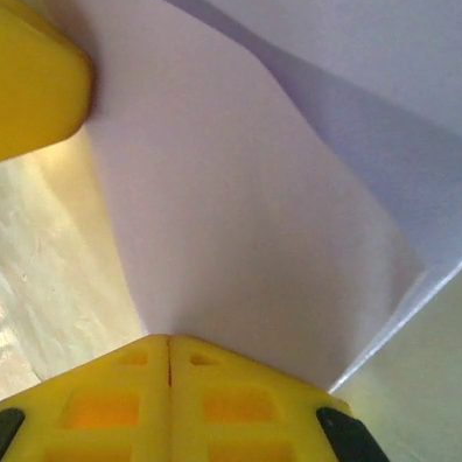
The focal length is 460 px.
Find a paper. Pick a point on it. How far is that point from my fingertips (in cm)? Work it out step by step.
Where the fingertips would meet: at (170, 360), depth: about 9.3 cm
Paper: at (258, 249), depth: about 7.1 cm
Forward = object depth - fingertip depth = 7.1 - 9.3 = -2.2 cm
Right of the fingertips: about 1.4 cm
Down from the fingertips: about -2.6 cm
Distance = sqrt(forward^2 + right^2 + down^2) = sqrt((-2.2)^2 + 1.4^2 + (-2.6)^2) = 3.7 cm
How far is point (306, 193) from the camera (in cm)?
6.3
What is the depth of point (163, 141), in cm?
8.0
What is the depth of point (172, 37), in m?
0.073
